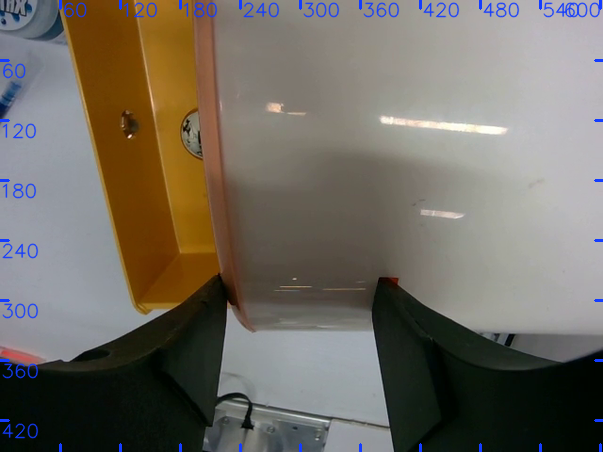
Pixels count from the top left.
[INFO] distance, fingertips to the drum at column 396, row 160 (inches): 2.5
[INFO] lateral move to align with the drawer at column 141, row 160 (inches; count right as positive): -4.1
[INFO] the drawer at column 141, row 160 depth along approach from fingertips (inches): 4.3
